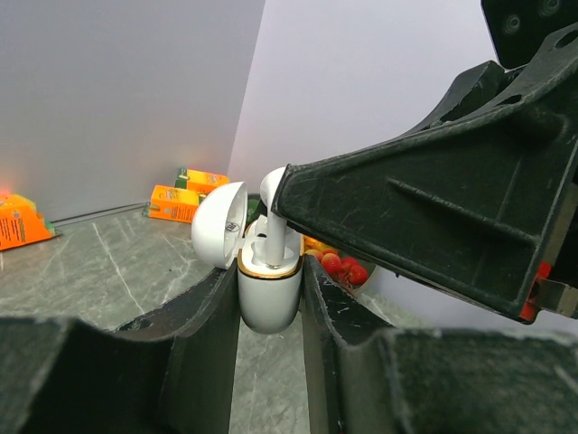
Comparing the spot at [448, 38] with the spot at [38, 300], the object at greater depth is the spot at [448, 38].
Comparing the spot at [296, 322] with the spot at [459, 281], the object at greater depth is the spot at [296, 322].
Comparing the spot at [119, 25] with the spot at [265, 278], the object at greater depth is the spot at [119, 25].
